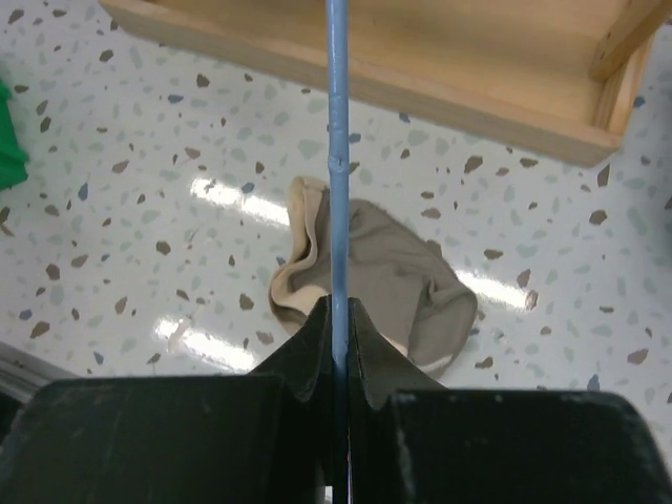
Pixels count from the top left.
Q1. Looking at this photo, what's the depth of the point at column 195, row 246?
A1. around 46.5 cm

Q2. Looking at this photo, what's the depth of the point at column 319, row 374?
A2. around 8.2 cm

Q3. Looking at this photo, what's the depth of the point at column 118, row 159?
A3. around 48.6 cm

Q4. Looking at this photo, what's the depth of the point at column 530, row 190?
A4. around 44.0 cm

Q5. Looking at this photo, what's the depth of the point at column 22, row 400?
A5. around 45.9 cm

